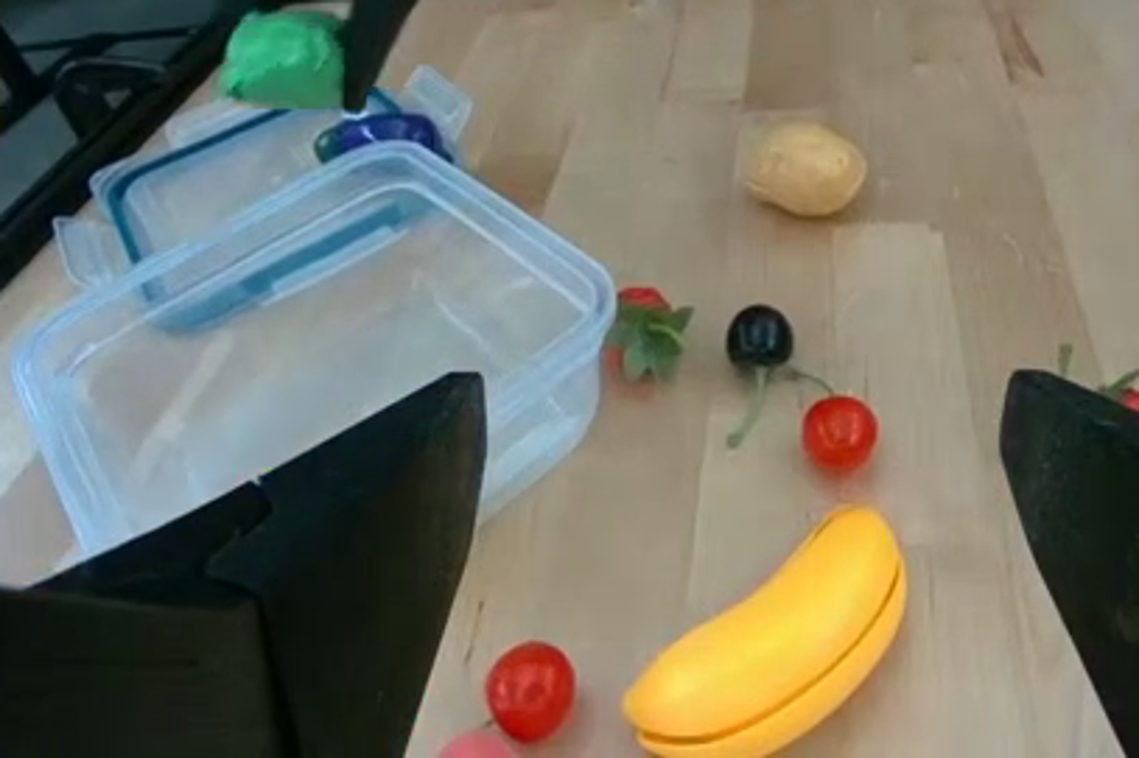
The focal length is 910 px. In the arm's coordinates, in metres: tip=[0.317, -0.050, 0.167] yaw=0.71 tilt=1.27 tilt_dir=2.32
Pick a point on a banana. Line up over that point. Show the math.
Banana: at (773, 625)
Going straight down, the gripper lands: below the image
Offset right in the image ≈ 0.009 m
Offset up in the image ≈ 0.056 m
Image right, in the arm's axes = (cos(yaw), sin(yaw)) = (cos(0.71), sin(0.71)) = (0.758, 0.652)
Image up, in the arm's axes = (-sin(yaw), cos(yaw)) = (-0.652, 0.758)
Move = offset right × image right + offset up × image up = 0.009 × (0.758, 0.652) + 0.056 × (-0.652, 0.758) = (-0.030, 0.048) m
Target = tip + move = (0.317, -0.050) + (-0.030, 0.048) = (0.287, -0.002) m
Length of the move = √((-0.030)² + 0.048²) = 0.057 m
Lined up already (within 0.02 m)? 0.057 ≥ 0.02, so no
